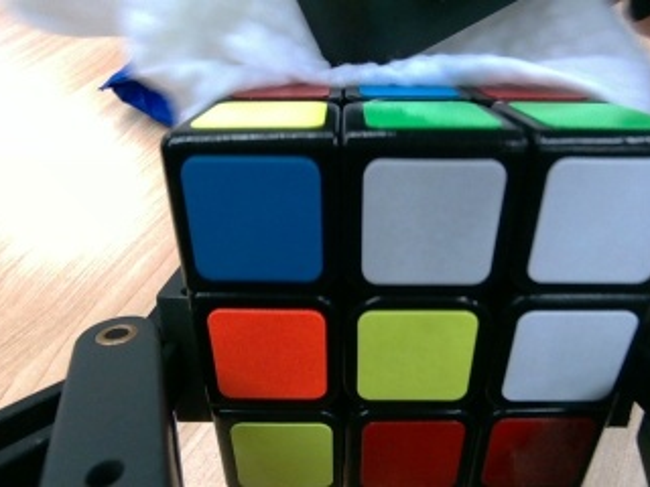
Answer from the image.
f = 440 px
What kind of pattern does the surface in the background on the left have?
Light wood grain
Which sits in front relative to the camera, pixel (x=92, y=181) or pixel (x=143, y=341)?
pixel (x=143, y=341)
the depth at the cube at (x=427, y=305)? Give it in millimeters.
63
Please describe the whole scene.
A scrambled puzzle cube with black edges and colored squares fills much of the view, with black gripper parts near its sides. Behind it is some soft-looking white material with a dark object over it, and a bit of something blue lies to the left. The surface below looks like pale wood, with a bright glare on the left.
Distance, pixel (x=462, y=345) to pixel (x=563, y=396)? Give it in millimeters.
20
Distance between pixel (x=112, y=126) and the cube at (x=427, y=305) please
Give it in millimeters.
262
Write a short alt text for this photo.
Scrambled puzzle cube near black gripper parts
